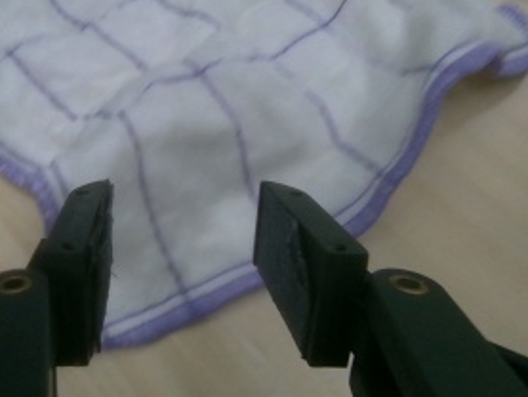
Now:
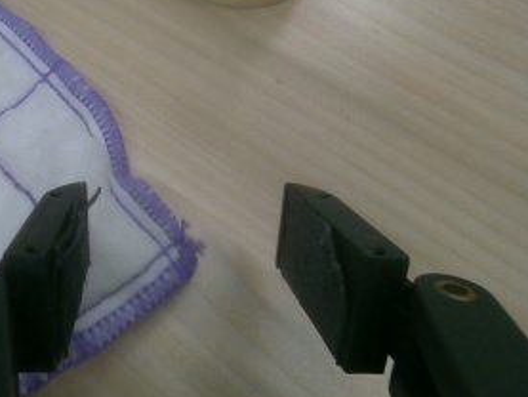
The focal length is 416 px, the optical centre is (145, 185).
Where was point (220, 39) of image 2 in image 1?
out of view
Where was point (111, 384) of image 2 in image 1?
[452, 187]
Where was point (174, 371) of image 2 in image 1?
[501, 189]
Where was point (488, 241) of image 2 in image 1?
out of view
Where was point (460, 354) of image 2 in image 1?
on the gripper
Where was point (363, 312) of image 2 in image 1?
on the gripper
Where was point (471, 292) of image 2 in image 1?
on the gripper
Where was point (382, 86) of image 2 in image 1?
out of view
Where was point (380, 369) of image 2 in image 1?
on the gripper
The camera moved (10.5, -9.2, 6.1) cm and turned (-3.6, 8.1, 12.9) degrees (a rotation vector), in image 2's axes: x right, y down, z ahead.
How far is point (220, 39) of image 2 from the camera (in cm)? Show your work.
In image 1: out of view, so can't triangulate
Estimated depth ≈ 16.4 cm
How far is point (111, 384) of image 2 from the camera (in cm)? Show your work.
In image 1: (452, 187)
Lens distortion: small
Corrected for the turn = (452, 187) rotated by (3.6, -8.1, -12.9) degrees = (362, 105)
Disparity in y = 105 − 384 = -279 px
Pixels from centre = 105 − 185 = -80 px
Depth = (focal length × move down − pixels from centre × move ahead) / disparity = (416 × (-9.2) − (-80) × 6.1) / (-279) = (-3827.2 − (-488)) / (-279) = -3339.2 / (-279) = 12.0 cm
